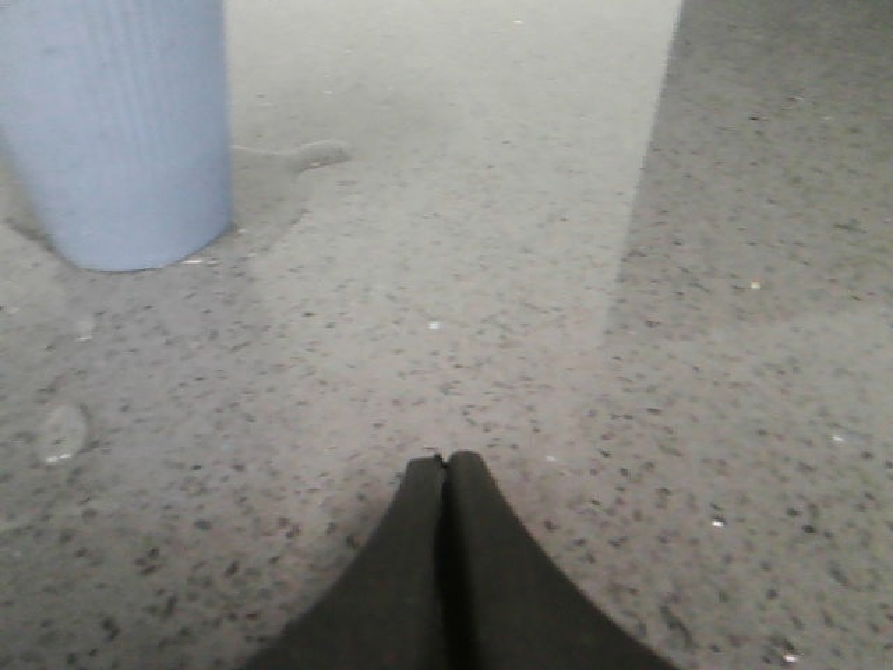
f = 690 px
Q: Follow the gripper's pointing line: does it get within 5 cm of the pale blue cup at (119, 126)?
A: Nope
Q: Given the gripper's current pointing direction, how far ahead of the fingertips is the pale blue cup at (119, 126)?
A: 8.7 cm
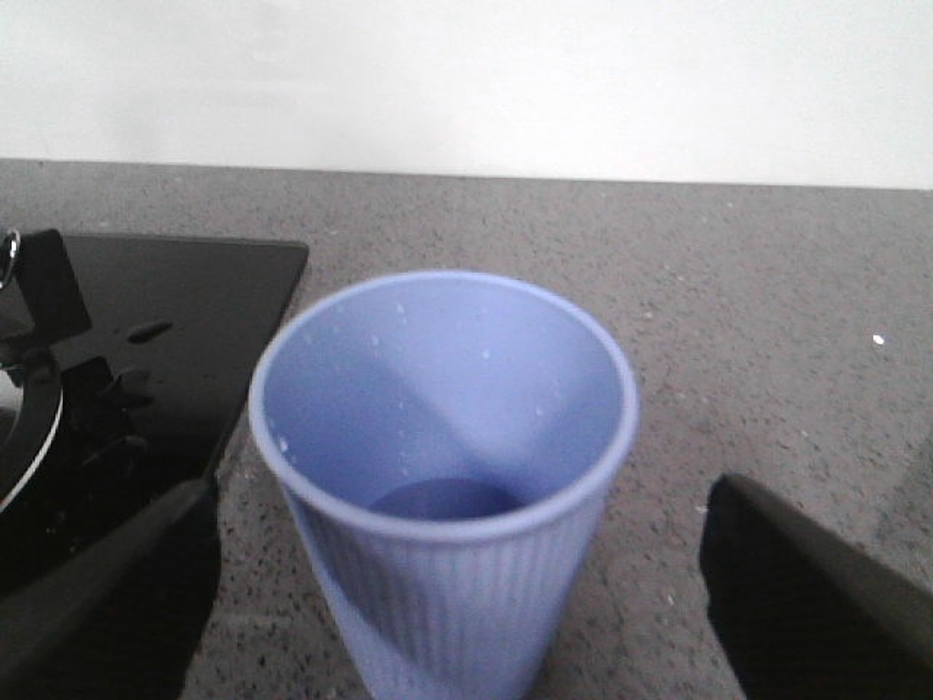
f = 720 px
Q: Given the gripper's current pointing direction, how far ahead of the fingertips is the pale blue ribbed cup?
A: 9.0 cm
